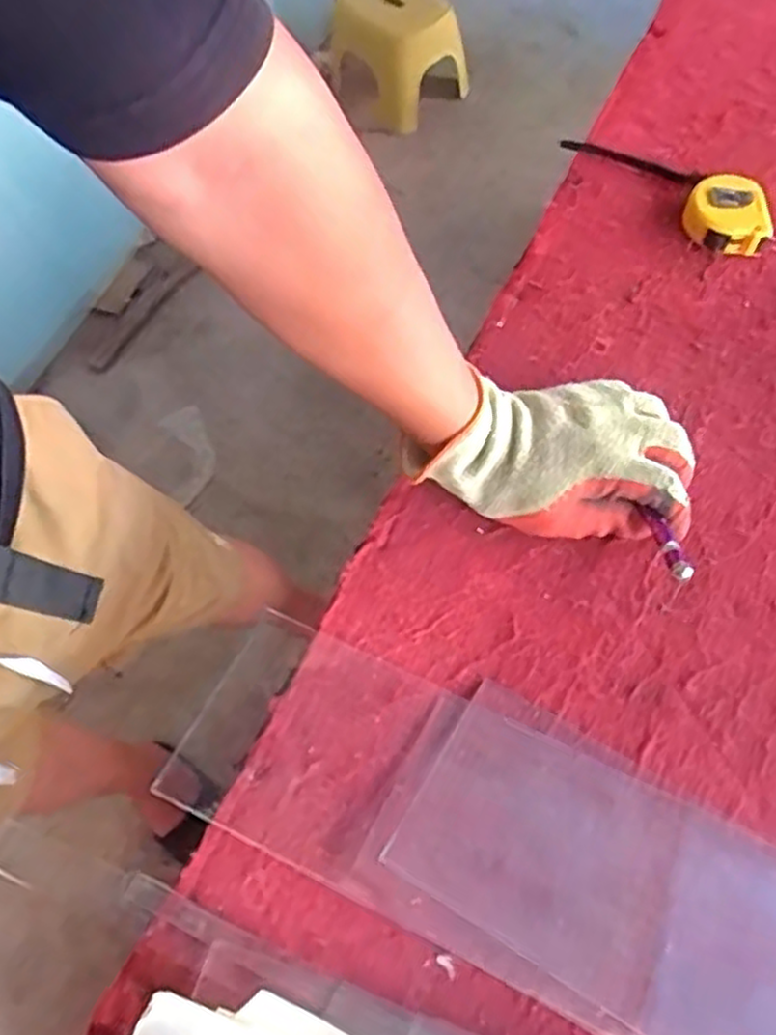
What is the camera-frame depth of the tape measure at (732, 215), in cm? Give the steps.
Edges: (680, 218), (772, 219)
True size across the view ~ 7.9 cm
Apparent size = sqrt((772 - 680)**2 + (219 - 218)**2) = 92 px
Focal length ~ 740 px
Depth = focal length * true size / apparent size = 740 * 7.9 / 92 = 63.5 cm
